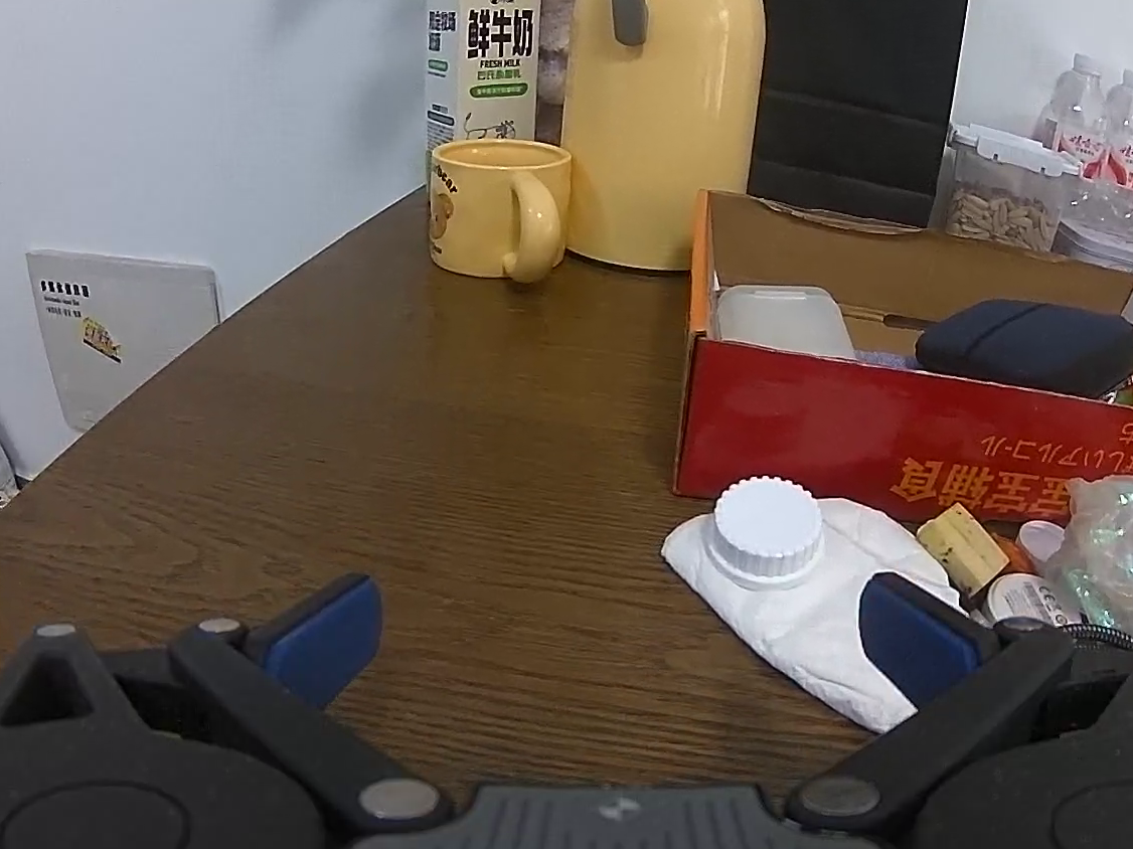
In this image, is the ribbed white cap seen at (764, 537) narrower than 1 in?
No.

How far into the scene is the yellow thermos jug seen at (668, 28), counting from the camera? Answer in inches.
Somewhere near 17.2 in.

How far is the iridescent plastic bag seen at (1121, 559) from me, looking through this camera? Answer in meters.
Maybe 0.211 m.

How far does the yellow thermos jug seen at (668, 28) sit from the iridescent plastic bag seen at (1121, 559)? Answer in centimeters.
Somewhere around 39.3 cm.

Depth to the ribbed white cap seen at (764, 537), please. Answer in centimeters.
Its depth is about 23.9 cm.

